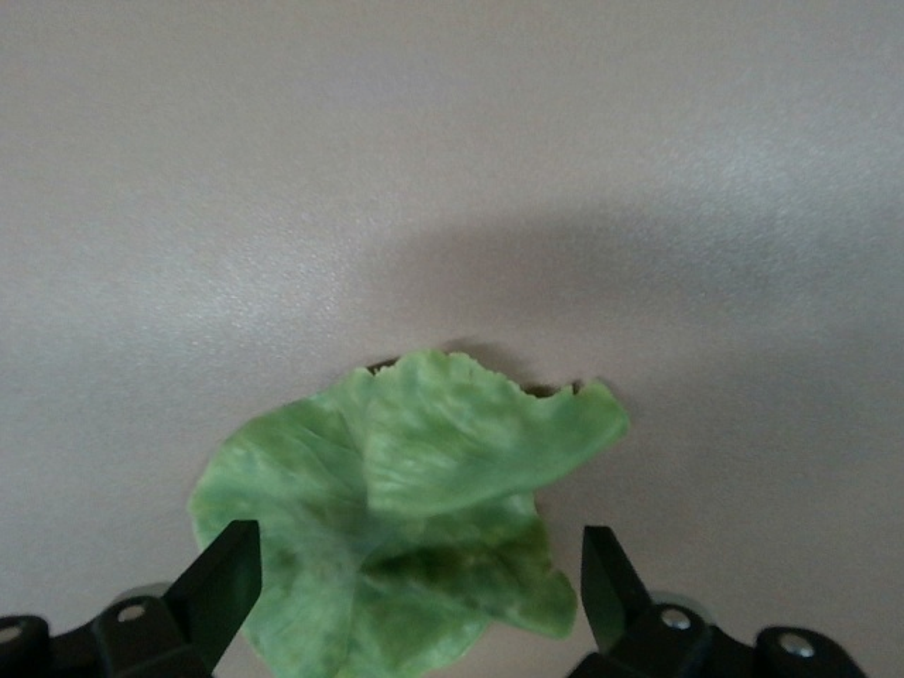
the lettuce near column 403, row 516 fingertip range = 2 centimetres
